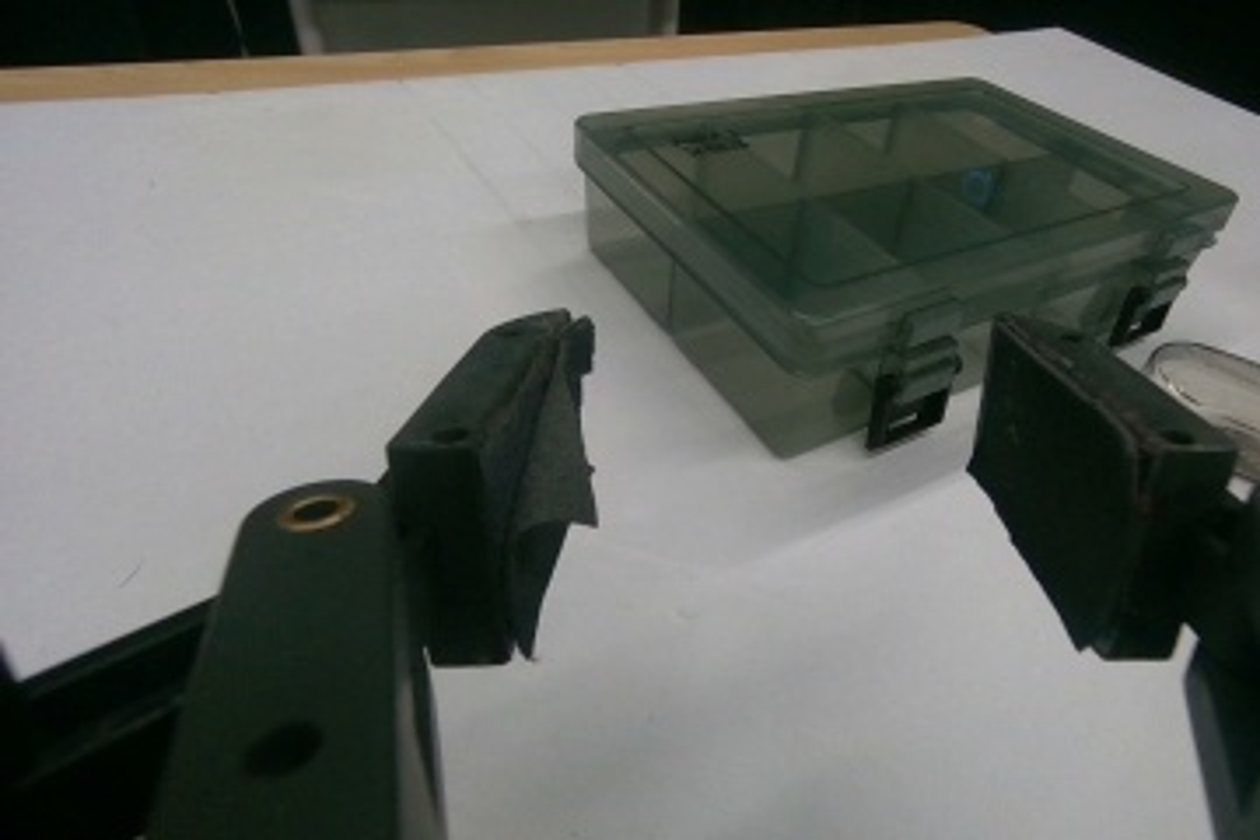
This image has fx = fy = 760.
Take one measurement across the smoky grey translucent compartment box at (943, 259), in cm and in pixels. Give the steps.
True size ≈ 20.4 cm
Edge pixels: (630, 290), (1212, 234)
Size in pixels = √((1212 - 630)² + (290 - 234)²) = 585 px
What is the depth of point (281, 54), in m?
1.301
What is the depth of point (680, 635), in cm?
16.6
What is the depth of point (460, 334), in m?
0.233
